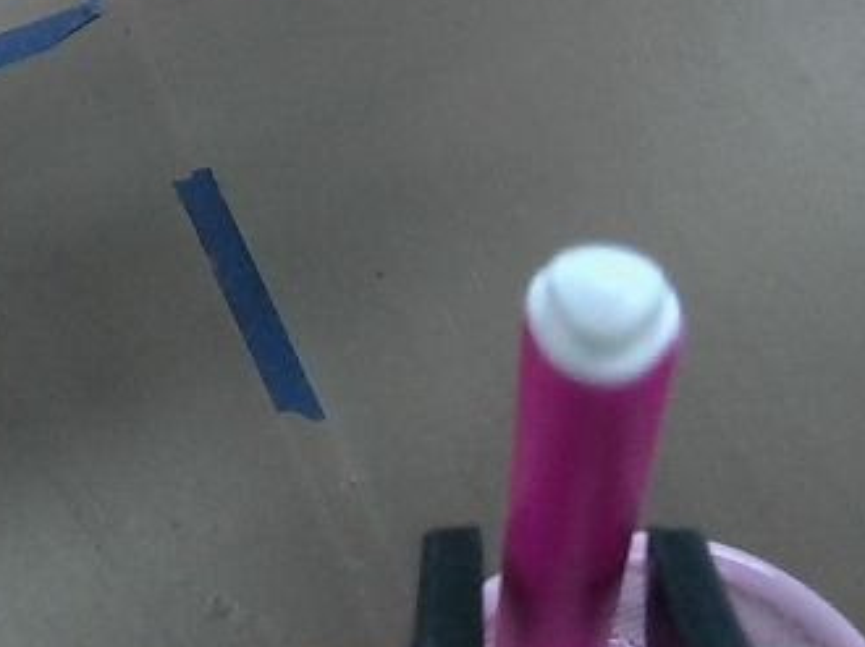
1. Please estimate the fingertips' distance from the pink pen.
around 6.7 cm
